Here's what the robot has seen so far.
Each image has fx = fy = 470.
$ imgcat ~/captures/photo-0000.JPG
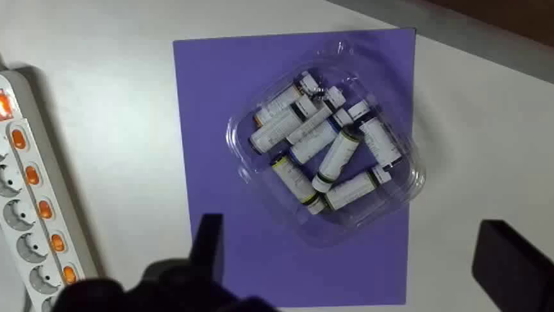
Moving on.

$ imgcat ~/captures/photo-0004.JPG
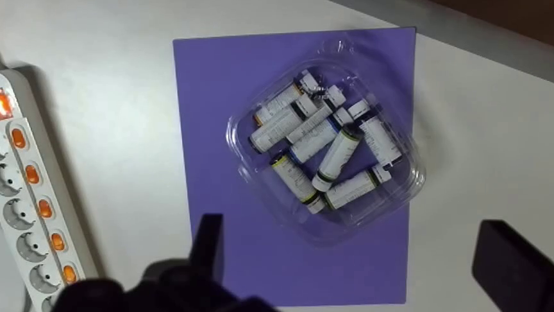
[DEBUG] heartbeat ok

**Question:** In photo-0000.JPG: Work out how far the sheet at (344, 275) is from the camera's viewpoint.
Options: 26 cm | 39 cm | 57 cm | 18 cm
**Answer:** 57 cm

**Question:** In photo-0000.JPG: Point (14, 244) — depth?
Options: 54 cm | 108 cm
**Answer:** 54 cm

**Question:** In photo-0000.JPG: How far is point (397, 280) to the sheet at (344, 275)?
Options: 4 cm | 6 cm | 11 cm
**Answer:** 6 cm

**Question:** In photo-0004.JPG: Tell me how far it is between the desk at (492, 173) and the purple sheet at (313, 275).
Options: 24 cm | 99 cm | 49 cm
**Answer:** 24 cm

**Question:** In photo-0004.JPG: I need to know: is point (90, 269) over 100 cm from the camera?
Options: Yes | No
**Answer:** No

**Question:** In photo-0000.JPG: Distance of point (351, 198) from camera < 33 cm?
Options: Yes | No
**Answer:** No

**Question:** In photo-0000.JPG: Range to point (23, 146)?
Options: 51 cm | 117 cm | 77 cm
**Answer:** 51 cm

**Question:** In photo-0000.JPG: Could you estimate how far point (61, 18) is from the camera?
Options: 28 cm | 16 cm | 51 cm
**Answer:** 51 cm

